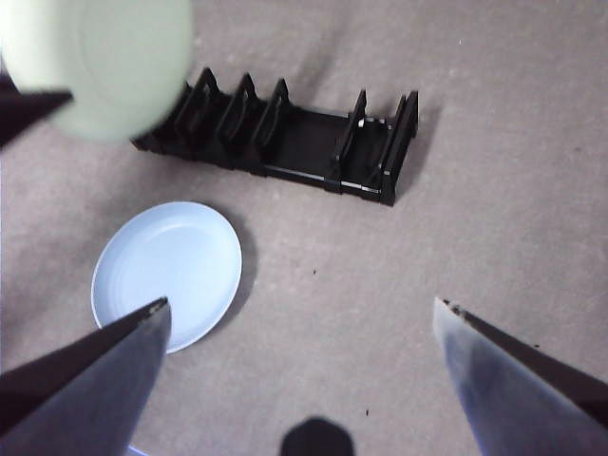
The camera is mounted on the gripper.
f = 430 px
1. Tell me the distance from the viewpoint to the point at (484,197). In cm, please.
52
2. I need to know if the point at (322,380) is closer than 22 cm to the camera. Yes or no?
No
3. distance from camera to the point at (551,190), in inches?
20
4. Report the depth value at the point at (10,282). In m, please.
0.61
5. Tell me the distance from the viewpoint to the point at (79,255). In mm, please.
603
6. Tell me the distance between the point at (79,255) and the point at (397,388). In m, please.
0.46
